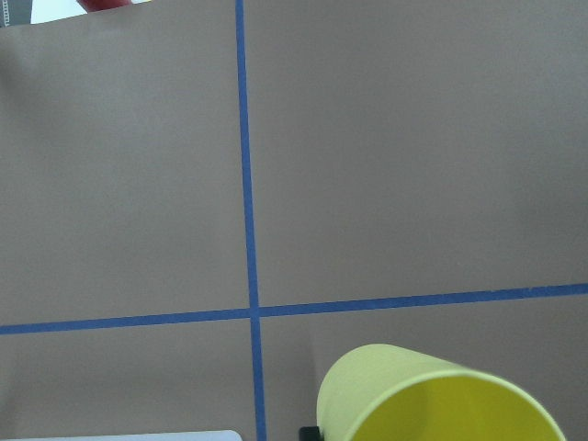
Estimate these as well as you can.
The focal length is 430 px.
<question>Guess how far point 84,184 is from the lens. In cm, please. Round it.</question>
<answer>51 centimeters.</answer>
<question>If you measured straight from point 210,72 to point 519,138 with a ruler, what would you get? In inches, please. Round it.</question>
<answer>14 inches.</answer>
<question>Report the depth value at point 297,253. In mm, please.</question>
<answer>448 millimeters.</answer>
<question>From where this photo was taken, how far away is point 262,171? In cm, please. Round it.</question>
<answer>47 centimeters.</answer>
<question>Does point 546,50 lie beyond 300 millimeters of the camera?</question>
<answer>Yes.</answer>
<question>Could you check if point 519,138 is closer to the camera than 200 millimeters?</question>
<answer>No.</answer>
